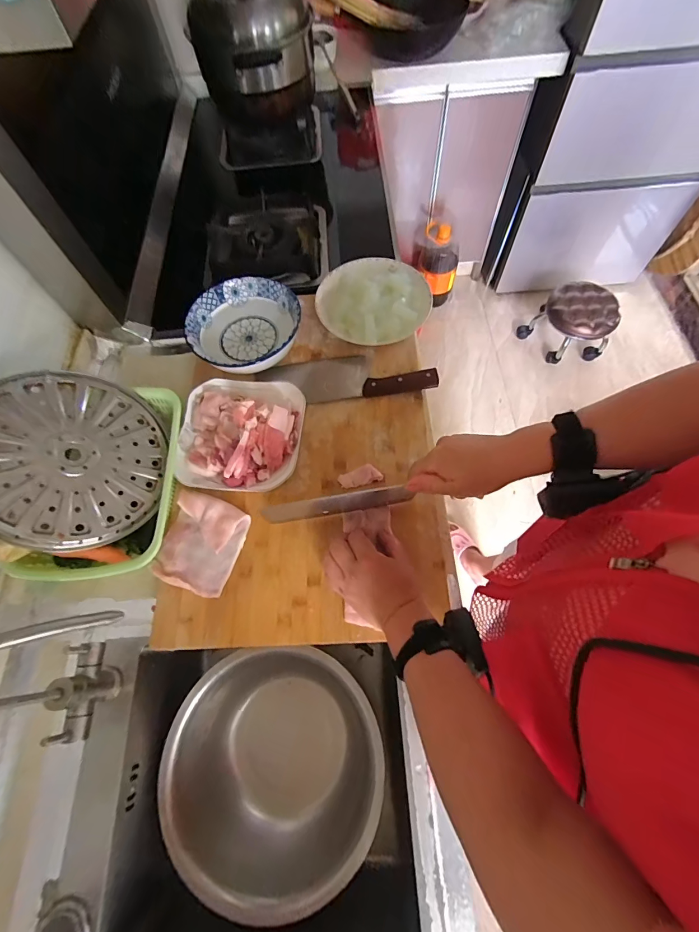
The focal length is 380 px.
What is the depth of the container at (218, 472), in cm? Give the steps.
Endpoints: (179, 436), (301, 435)
Real size ≈ 18.0 cm
Apparent size = sqrt((301 - 179)^2 + (436 - 435)^2) = 122 px
Depth = focal length * real size / apparent size = 380 * 18.0 / 122 = 56.1 cm
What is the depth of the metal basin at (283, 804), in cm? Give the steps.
Endpoints: (269, 648), (269, 928)
Real size ≈ 40.7 cm
Apparent size = 928 - 648 = 280 px
Depth = focal length * real size / apparent size = 380 * 40.7 / 280 = 55.2 cm
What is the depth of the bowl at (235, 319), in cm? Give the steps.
Endpoints: (184, 323), (300, 323)
Real size ≈ 19.6 cm
Apparent size = 300 - 184 = 116 px
Depth = focal length * real size / apparent size = 380 * 19.6 / 116 = 64.2 cm
